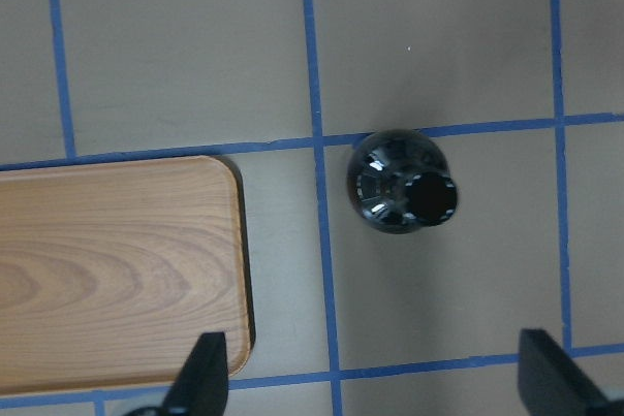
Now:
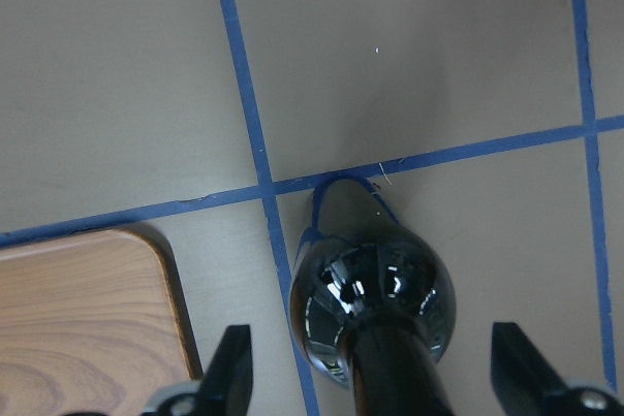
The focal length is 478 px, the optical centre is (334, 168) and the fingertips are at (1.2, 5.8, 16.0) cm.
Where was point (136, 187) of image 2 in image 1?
[223, 128]
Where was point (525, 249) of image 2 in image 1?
[506, 208]
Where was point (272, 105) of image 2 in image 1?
[329, 80]
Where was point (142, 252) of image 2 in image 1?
[221, 177]
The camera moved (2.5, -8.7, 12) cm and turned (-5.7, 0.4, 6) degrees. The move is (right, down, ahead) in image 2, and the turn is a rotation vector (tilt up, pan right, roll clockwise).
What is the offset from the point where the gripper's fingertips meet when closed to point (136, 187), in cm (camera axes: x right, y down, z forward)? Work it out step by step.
Match in image 1: (223, 128)
Lens distortion: small
Corrected for the turn = (223, 128) rotated by (5.7, -0.4, -6) degrees = (212, 92)
Disparity in y = 92 - 187 = -95 px
Pixels from centre = 92 - 168 = -76 px
Depth = (focal length * move down - pixels from centre * move ahead) / disparity = (478 * (-8.7) - (-76) * 12) / (-95) = (-4158.6 - (-912)) / (-95) = -3246.6 / (-95) = 34.2 cm
Right of the camera = (x - centre x) * depth / focal length = (136 - 334) * 34.2 / 478 = -14.2 cm
Down from the camera = (y - centre y) * depth / focal length = (187 - 168) * 34.2 / 478 = 1.4 cm
From the fingertips = (right, down, depth) - fingertips = (-14.2, 1.4, 34.2) - (1.2, 5.8, 16.0) = (-15.4, -4.4, 18.2) cm
Between the fingers? no
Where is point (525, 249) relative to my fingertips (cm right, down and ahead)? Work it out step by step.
Match in image 1: (506, 208)
Lens distortion: small
Corrected for the turn = (506, 208) rotated by (5.7, -0.4, -6) degrees = (503, 142)
Disparity in y = 142 - 249 = -107 px
Pixels from centre = 142 - 168 = -26 px
Depth = (focal length * move down - pixels from centre * move ahead) / disparity = (478 * (-8.7) - (-26) * 12) / (-107) = (-4158.6 - (-312)) / (-107) = -3846.6 / (-107) = 35.9 cm
Right of the camera = (x - centre x) * depth / focal length = (525 - 334) * 35.9 / 478 = 14.3 cm
Down from the camera = (y - centre y) * depth / focal length = (249 - 168) * 35.9 / 478 = 6.1 cm
From the fingertips = (right, down, depth) - fingertips = (14.3, 6.1, 35.9) - (1.2, 5.8, 16.0) = (13.1, 0.3, 19.9) cm
Between the fingers? no
